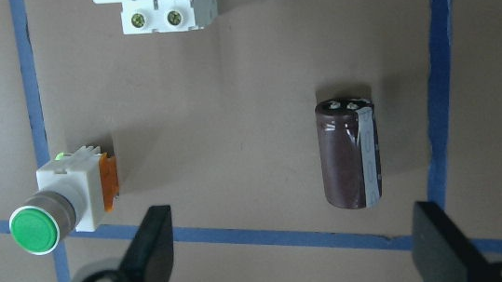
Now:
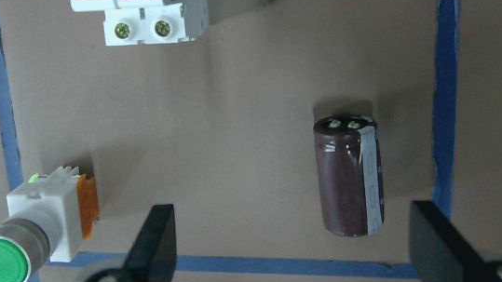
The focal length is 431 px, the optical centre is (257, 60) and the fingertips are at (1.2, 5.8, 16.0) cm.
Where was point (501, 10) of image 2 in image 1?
out of view
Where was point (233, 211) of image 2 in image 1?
[242, 187]
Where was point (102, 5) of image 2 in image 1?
out of view
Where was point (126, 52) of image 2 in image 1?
[141, 40]
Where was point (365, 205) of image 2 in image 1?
[363, 180]
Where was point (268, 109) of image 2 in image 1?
[274, 92]
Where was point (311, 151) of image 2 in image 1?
[314, 130]
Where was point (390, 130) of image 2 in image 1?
[387, 110]
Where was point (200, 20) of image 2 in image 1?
[209, 10]
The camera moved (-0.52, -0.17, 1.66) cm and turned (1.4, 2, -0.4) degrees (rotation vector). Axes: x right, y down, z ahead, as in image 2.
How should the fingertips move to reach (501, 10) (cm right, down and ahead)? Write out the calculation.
Match in image 1: out of view, so can't triangulate
Depth by eye ~ 20.2 cm
Right of the camera = (x - centre x) * depth / focal length = (501 - 257) * 20.2 / 431 = 11.4 cm
Down from the camera = (y - centre y) * depth / focal length = (10 - 60) * 20.2 / 431 = -2.3 cm
Offset = (right, down, depth) - fingertips = (11.4, -2.3, 20.2) - (1.2, 5.8, 16.0) = (10.2, -8.1, 4.2) cm
Between the fingers? no
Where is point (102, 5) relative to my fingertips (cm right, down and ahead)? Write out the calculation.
Match in image 1: out of view, so can't triangulate
Depth by eye ~ 15.3 cm
Right of the camera = (x - centre x) * depth / focal length = (102 - 257) * 15.3 / 431 = -5.5 cm
Down from the camera = (y - centre y) * depth / focal length = (5 - 60) * 15.3 / 431 = -2.0 cm
Offset = (right, down, depth) - fingertips = (-5.5, -2.0, 15.3) - (1.2, 5.8, 16.0) = (-6.7, -7.8, -0.7) cm
Between the fingers? no
